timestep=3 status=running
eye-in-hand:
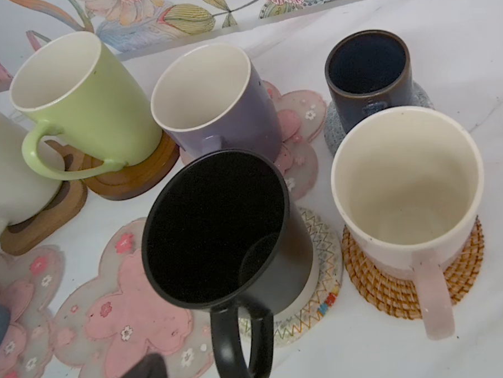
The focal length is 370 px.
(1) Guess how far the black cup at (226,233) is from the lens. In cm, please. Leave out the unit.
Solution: 29.5
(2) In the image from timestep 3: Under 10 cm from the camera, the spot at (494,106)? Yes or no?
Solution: No
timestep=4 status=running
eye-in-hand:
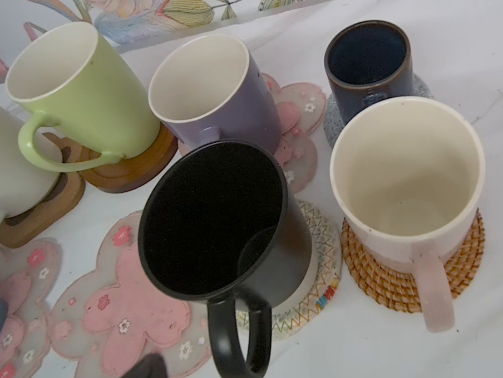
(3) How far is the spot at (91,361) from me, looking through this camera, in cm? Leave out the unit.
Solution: 34.3
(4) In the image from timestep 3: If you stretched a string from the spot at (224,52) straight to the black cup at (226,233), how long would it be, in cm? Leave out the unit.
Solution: 14.5
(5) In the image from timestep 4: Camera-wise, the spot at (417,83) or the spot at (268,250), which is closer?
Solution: spot at (268,250)
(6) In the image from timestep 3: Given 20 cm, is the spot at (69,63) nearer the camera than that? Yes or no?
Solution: No
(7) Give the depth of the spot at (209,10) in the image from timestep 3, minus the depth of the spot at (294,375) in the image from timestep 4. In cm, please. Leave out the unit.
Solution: 24.4
